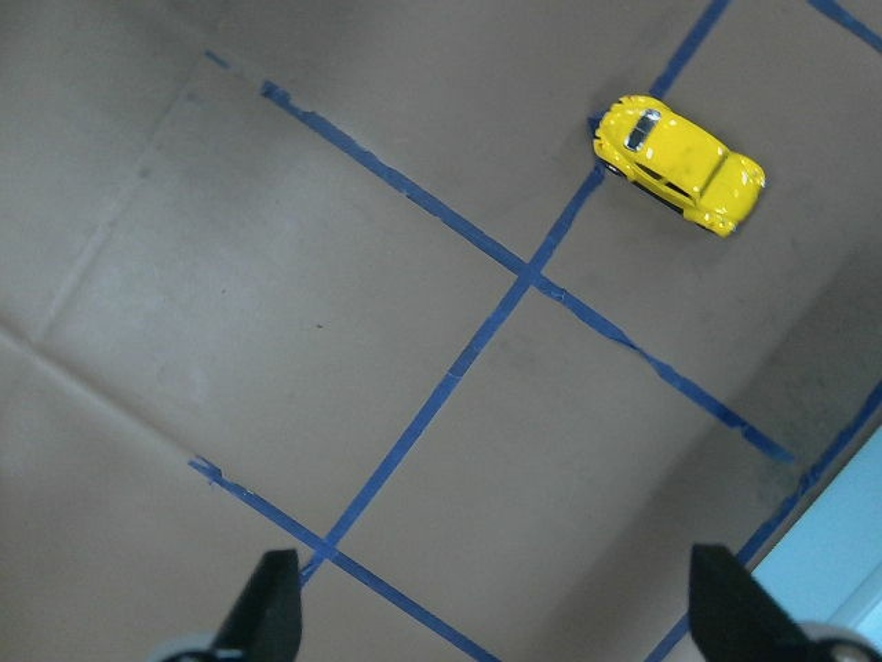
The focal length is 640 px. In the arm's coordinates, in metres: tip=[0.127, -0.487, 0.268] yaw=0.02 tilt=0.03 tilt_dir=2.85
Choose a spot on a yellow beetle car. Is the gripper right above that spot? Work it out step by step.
Yellow beetle car: at (651, 145)
Spot straight below the gripper: (474, 382)
Error right in the image ≈ 0.106 m
Error up in the image ≈ 0.147 m
Image right, in the arm's axes = (cos(yaw), sin(yaw)) = (cos(0.02), sin(0.02)) = (1.000, 0.020)
Image up, in the arm's axes = (-sin(yaw), cos(yaw)) = (-0.020, 1.000)
Move = error right · image right + error up · image up = 0.106 · (1.000, 0.020) + 0.147 · (-0.020, 1.000) = (0.103, 0.149) m
Goal = tip + move = (0.127, -0.487) + (0.103, 0.149) = (0.230, -0.338) m
Length of the move = √(0.103² + 0.149²) = 0.181 m
Lined up (within 0.02 m)? 0.181 ≥ 0.02, so no
